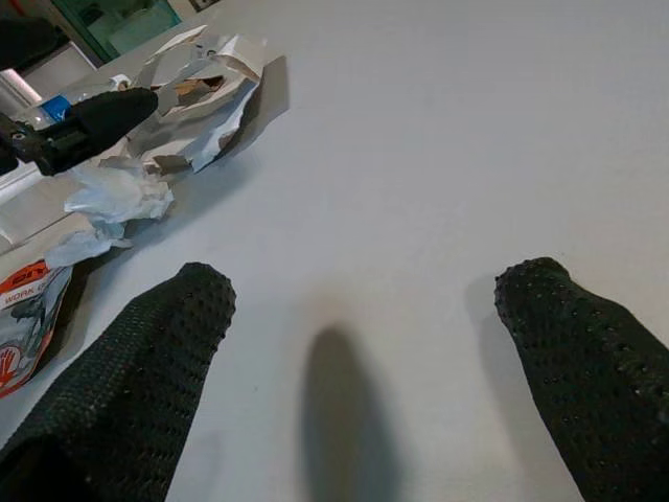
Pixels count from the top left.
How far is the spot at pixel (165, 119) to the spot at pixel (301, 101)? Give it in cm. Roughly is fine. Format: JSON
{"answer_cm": 11}

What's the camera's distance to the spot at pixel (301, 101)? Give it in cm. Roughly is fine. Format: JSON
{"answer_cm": 26}

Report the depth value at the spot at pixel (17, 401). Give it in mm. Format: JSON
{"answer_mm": 195}

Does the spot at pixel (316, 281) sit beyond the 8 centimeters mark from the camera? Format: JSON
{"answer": true}

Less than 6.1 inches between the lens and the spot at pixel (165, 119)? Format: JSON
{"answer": false}

